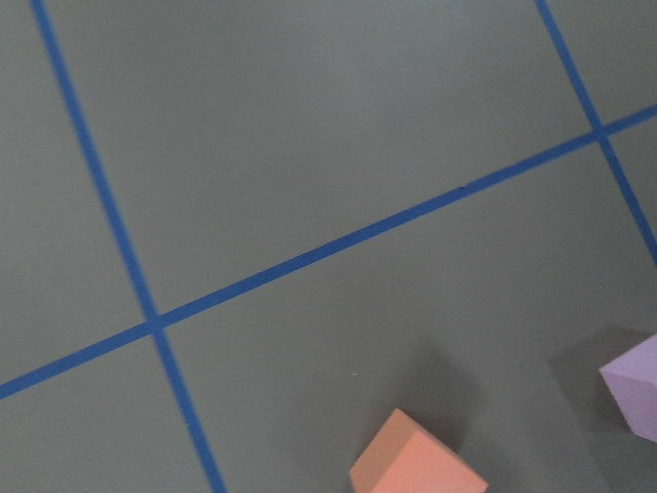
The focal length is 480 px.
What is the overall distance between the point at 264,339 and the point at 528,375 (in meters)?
0.205

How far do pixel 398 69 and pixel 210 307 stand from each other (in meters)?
0.232

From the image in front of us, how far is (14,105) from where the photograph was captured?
337mm

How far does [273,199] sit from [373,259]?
0.285 ft

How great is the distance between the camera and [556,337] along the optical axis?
0.373m

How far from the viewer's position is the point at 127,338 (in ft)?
1.103

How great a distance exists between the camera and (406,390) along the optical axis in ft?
1.170

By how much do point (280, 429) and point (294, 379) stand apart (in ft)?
0.121

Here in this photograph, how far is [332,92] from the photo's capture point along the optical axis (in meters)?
0.365

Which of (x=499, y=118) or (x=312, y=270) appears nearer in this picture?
(x=312, y=270)

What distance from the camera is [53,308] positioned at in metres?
0.331

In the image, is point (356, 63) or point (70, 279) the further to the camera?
point (356, 63)

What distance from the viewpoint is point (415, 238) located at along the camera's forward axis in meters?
0.365

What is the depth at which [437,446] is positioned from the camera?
298mm

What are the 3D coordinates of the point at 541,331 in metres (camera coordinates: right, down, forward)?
(0.166, 0.065, 0.372)

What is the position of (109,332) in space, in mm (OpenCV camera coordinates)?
(-154, 59, 335)

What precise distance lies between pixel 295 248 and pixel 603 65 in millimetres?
297

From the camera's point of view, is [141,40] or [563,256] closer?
[141,40]

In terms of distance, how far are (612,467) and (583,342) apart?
0.328ft

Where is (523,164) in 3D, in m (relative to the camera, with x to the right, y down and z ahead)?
(0.155, -0.066, 0.379)

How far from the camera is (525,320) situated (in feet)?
1.216
